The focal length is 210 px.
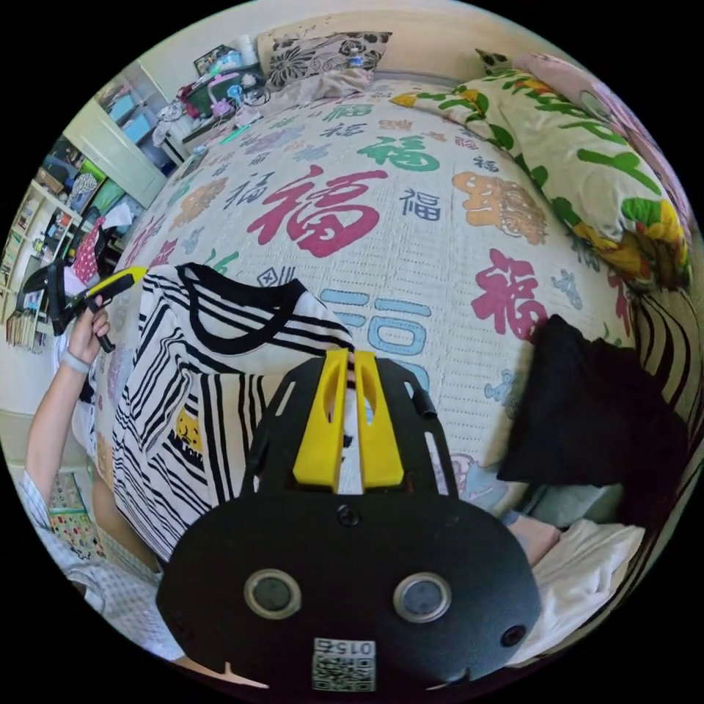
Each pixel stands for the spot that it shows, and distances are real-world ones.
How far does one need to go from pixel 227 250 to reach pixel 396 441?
0.32m

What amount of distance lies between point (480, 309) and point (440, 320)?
4.9 centimetres

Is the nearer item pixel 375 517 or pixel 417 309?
pixel 375 517

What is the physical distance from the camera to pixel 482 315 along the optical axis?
187 millimetres

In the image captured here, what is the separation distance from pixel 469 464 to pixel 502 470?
0.03 m

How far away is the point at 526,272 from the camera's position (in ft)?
0.62

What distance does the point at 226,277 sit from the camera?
22.5 centimetres

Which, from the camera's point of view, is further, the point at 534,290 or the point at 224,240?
the point at 224,240

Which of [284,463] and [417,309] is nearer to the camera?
[284,463]

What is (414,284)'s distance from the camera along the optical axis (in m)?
0.20

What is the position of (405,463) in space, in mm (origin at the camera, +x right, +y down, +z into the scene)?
(17, 35, 62)

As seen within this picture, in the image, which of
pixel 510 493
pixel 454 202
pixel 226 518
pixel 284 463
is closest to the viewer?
pixel 226 518

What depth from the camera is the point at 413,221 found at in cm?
21.3

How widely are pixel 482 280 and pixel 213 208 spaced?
46.8 cm

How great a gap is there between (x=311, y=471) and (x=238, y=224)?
0.35 metres

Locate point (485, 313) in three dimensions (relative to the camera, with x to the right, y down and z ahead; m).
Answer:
(0.137, -0.047, 0.187)

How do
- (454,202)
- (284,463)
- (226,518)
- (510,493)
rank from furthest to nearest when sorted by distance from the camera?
(454,202) → (510,493) → (284,463) → (226,518)

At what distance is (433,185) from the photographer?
222 millimetres

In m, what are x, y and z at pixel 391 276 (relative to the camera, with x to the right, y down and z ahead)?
(0.039, -0.086, 0.203)

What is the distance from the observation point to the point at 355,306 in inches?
7.97

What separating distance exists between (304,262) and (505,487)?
33.2cm

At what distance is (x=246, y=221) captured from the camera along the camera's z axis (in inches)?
9.81

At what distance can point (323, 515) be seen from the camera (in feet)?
0.15
